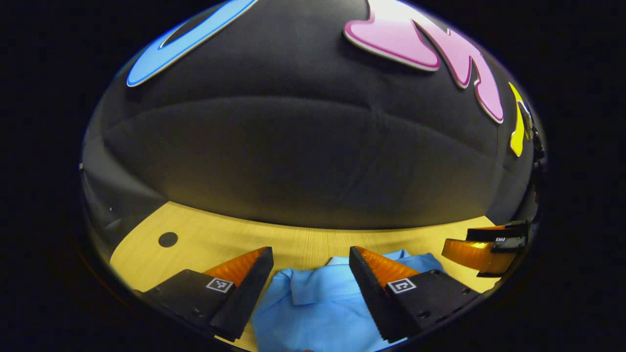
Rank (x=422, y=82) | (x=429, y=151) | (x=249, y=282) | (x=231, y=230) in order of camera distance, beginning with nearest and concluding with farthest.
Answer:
1. (x=249, y=282)
2. (x=422, y=82)
3. (x=429, y=151)
4. (x=231, y=230)

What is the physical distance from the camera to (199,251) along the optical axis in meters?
0.21

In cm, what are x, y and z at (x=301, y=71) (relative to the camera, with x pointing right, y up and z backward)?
(-0.9, 11.3, -11.4)

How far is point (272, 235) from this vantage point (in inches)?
11.21

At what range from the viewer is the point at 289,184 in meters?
0.21

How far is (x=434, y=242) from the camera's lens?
251 millimetres

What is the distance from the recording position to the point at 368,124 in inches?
5.79

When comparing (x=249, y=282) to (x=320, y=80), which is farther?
(x=320, y=80)

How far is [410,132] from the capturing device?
5.66 inches

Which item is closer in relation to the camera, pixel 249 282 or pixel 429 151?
pixel 249 282

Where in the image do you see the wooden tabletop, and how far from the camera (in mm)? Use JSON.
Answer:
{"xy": [215, 239], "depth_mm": 249}

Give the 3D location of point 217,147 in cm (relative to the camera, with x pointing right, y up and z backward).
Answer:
(-11.8, 4.4, -16.8)

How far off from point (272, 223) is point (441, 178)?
1.084ft

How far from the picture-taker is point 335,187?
0.684ft

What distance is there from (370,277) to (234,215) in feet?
0.98

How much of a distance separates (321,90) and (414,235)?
14.37 inches

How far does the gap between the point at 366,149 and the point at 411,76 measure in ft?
0.37

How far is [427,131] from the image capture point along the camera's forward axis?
0.458 feet

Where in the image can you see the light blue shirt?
(318,302)
